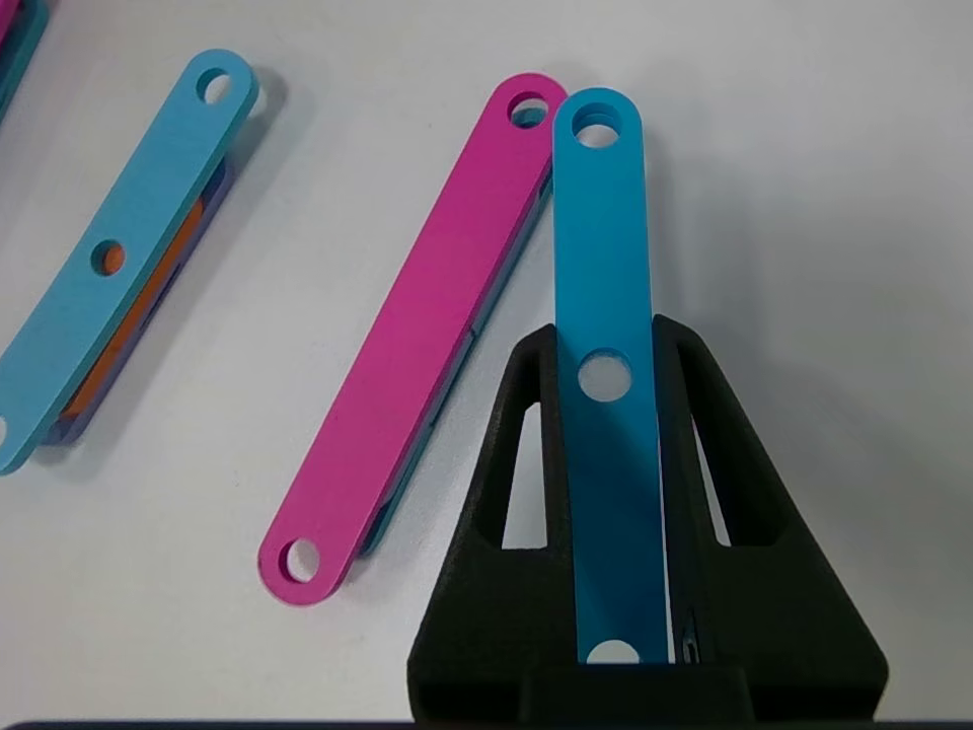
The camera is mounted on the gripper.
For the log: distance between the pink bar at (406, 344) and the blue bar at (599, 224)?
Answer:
The distance is about 5.0 cm.
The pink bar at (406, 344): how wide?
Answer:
It measures about 2.0 cm.
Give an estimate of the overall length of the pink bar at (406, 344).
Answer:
I'd say 12.9 cm.
